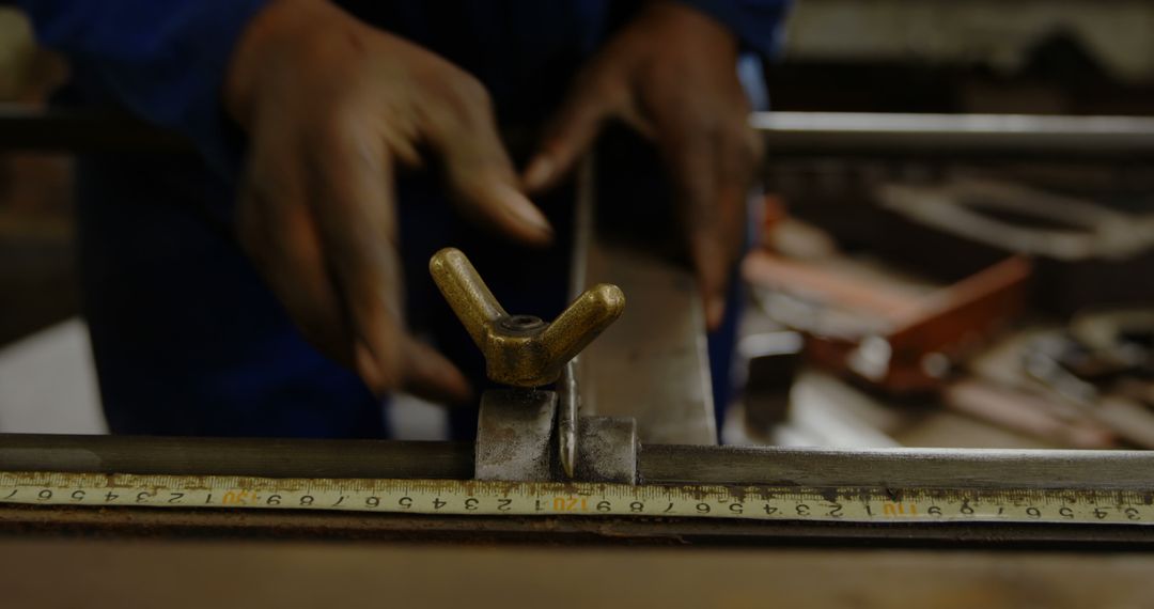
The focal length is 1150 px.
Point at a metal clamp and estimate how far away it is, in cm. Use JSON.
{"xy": [529, 371], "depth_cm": 35.3}
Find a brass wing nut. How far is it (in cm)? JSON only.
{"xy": [521, 333], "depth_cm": 34.8}
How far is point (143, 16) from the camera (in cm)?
47.7
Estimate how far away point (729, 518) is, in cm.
35.1
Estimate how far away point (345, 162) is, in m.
0.418
